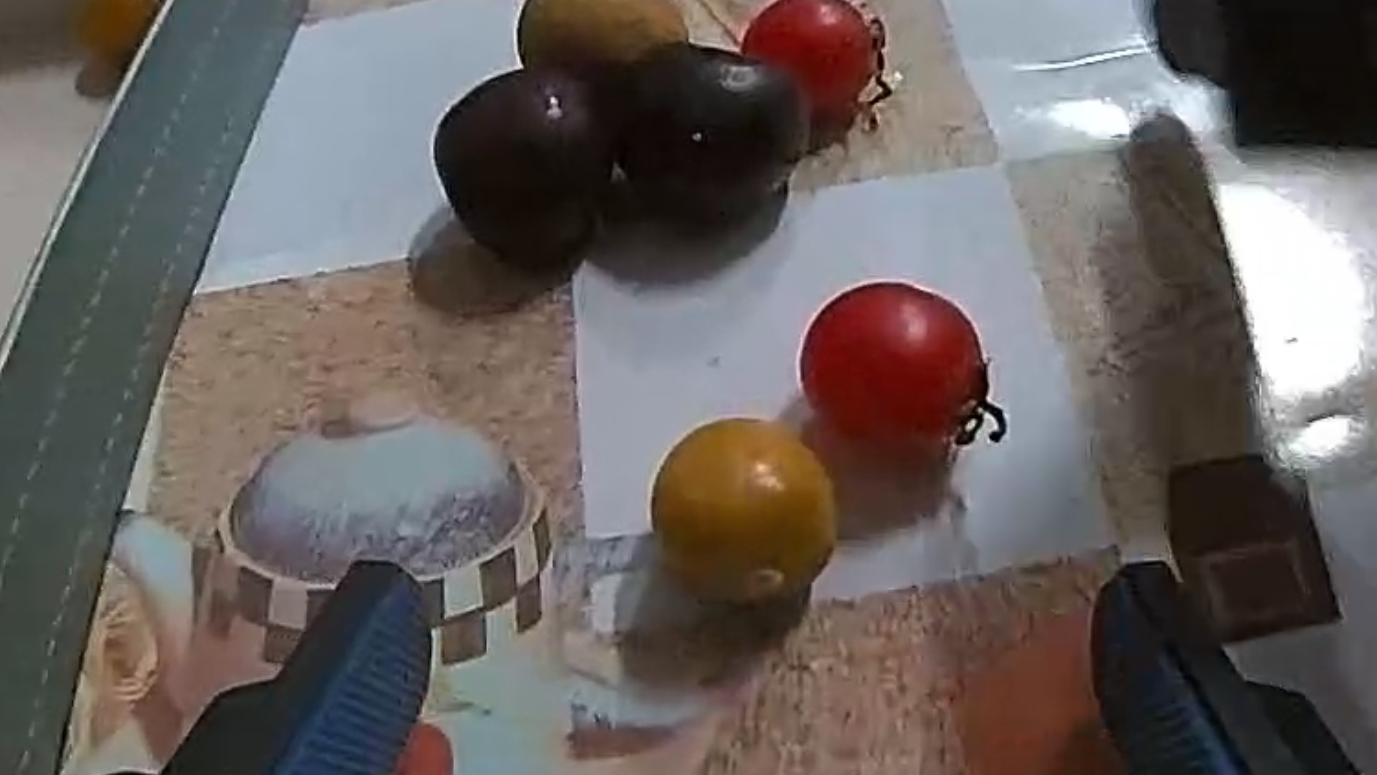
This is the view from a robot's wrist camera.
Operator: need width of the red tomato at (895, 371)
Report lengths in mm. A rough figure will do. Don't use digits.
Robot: Twenty-two millimetres
